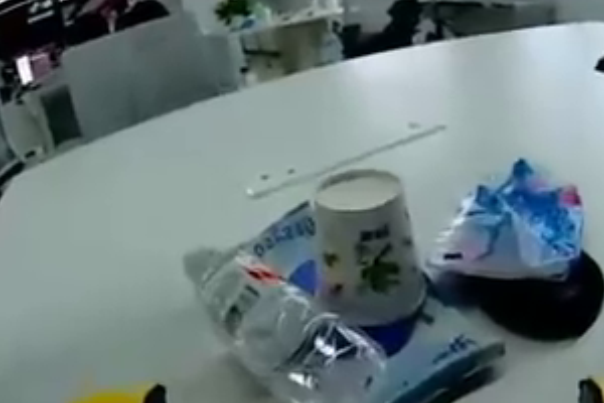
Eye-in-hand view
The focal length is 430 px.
Query: Splitting the image down the middle and listing items per half, on which half's list, right or left, does the blue-and-white plastic packet at (x=516, y=226) appear?
Options: left | right
Result: right
Query: To push the white paper cup toward the blue-and-white plastic packet at (x=516, y=226), should I put my hand on the left or right side of the white paper cup, as seen from the camera?
Options: left | right
Result: left
